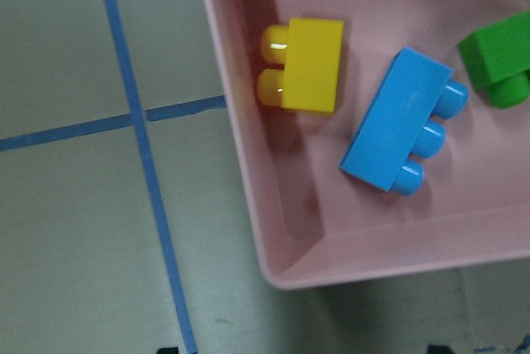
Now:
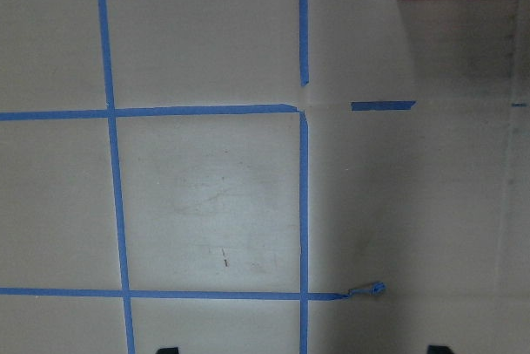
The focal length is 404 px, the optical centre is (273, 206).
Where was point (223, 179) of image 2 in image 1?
out of view
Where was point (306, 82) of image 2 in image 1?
[197, 352]
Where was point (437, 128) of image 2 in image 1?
out of view
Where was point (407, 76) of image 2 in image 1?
[326, 330]
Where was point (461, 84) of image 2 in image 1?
[400, 332]
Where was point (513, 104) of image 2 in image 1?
[474, 349]
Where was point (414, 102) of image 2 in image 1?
out of view
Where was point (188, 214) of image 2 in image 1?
out of view
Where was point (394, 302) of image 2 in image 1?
out of view
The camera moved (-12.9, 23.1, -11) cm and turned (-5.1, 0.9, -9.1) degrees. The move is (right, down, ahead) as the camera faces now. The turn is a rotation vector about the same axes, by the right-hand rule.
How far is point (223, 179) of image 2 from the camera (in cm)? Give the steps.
Match in image 1: out of view, so can't triangulate
Estimated depth ≈ 50.5 cm
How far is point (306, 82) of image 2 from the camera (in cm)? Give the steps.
Match in image 1: (197, 352)
Lens distortion: small
Corrected for the turn = (197, 352) rotated by (5.1, -0.9, 9.1) degrees = (174, 299)
Parallax in y = 299 − 82 = 217 px
Pixels from centre = 299 − 206 = 93 px
Depth = (focal length × move down − pixels from centre × move ahead) ÷ parallax = (404 × 23.1 − 93 × (-11)) ÷ 217 = (9332.4 − (-1023)) ÷ 217 = 10355.4 ÷ 217 = 47.7 cm
